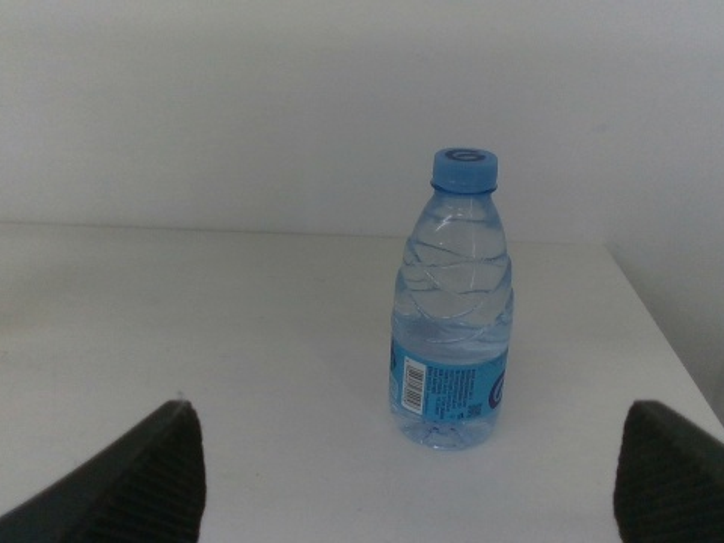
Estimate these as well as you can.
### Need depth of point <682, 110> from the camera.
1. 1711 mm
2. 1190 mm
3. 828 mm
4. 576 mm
4

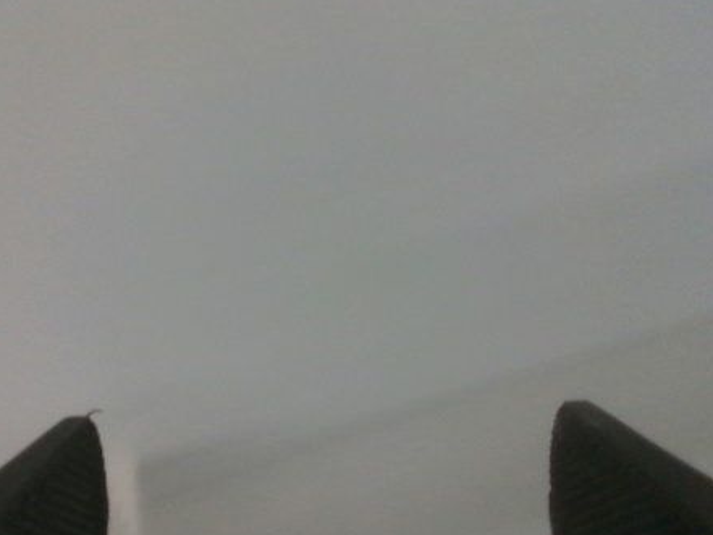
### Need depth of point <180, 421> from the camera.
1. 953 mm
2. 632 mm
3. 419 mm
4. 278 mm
2

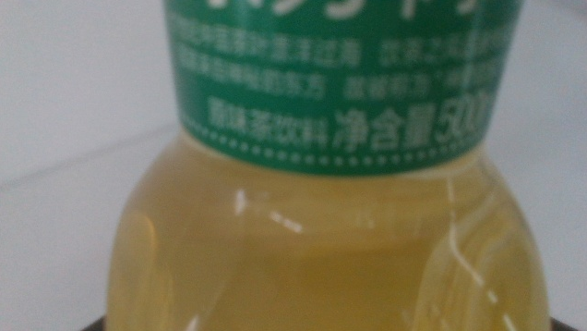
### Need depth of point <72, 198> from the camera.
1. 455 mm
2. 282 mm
2

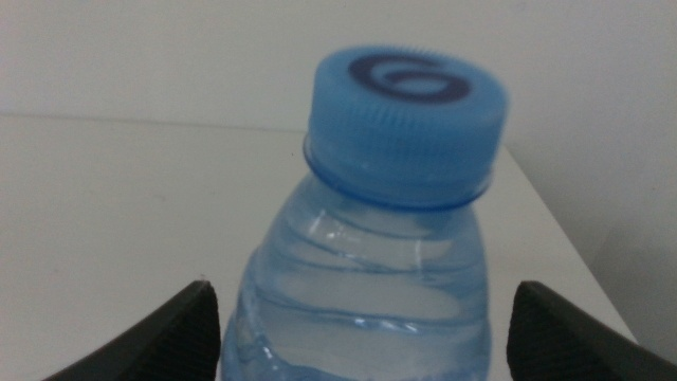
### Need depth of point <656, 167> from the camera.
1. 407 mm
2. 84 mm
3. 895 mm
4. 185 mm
1

